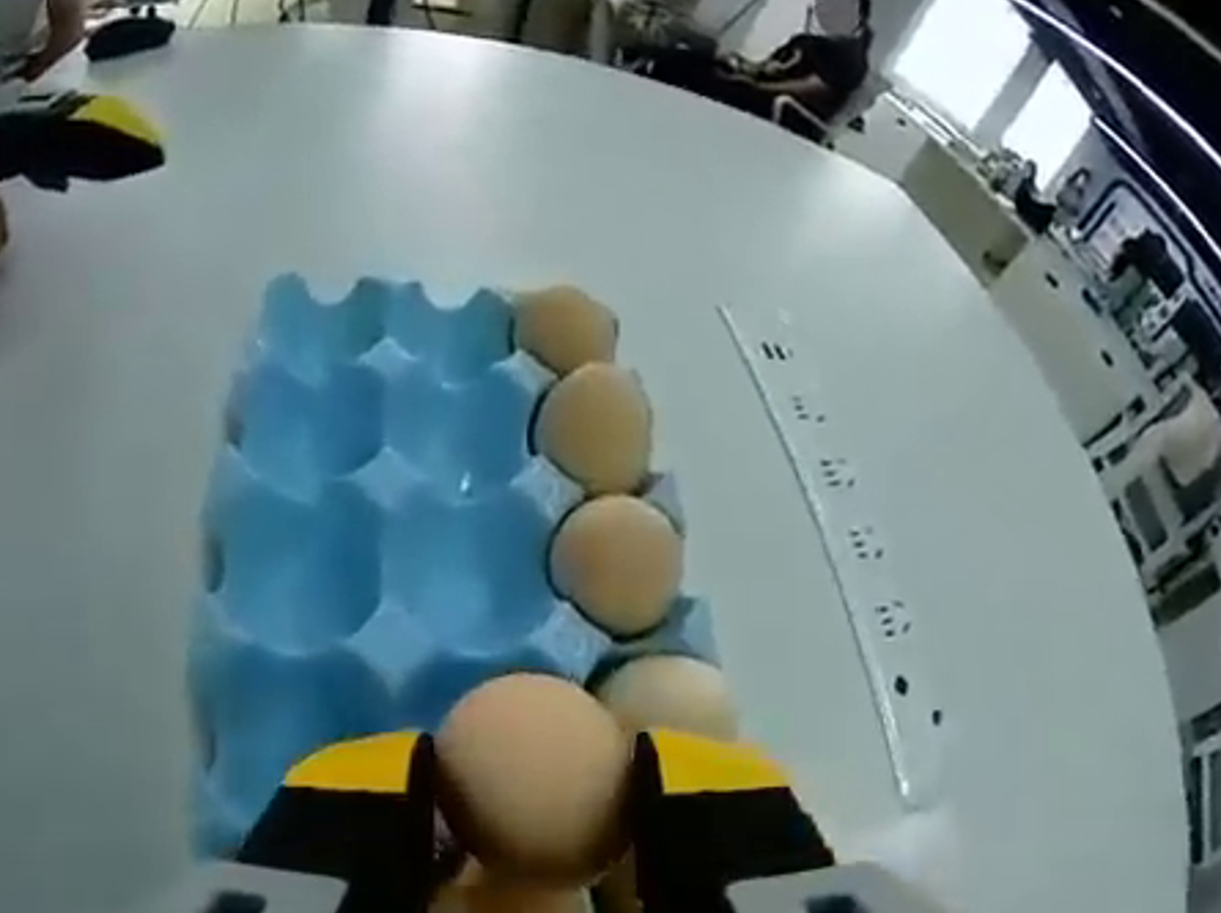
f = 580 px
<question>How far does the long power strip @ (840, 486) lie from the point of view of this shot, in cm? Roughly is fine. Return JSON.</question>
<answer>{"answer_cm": 28}</answer>
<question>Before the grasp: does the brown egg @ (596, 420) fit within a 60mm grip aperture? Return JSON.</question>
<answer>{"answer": true}</answer>
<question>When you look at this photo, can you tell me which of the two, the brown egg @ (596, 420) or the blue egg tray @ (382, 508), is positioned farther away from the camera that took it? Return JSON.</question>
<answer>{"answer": "brown egg"}</answer>
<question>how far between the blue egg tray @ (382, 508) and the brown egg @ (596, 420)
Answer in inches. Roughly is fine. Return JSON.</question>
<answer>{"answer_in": 3}</answer>
